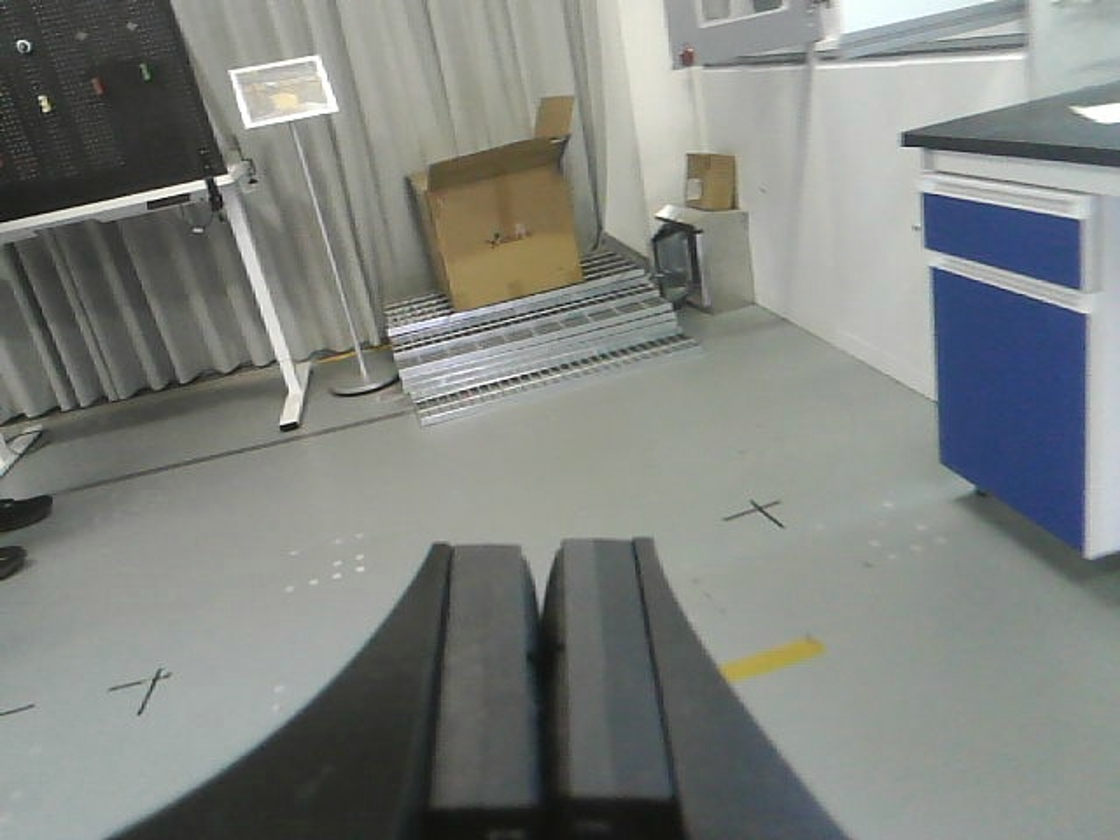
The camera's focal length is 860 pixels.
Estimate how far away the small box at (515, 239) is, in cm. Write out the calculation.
Physical size ≈ 53.1 cm
Endpoints: (493, 149), (529, 293)
Size in the image = √((529 − 493)² + (293 − 149)²) = 148 px
Distance from the camera = focal length × physical size ÷ size in the image = 860 × 53.1 ÷ 148 = 308.6 cm
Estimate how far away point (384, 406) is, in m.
2.911
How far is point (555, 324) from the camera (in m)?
2.977
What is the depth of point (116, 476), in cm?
276.5
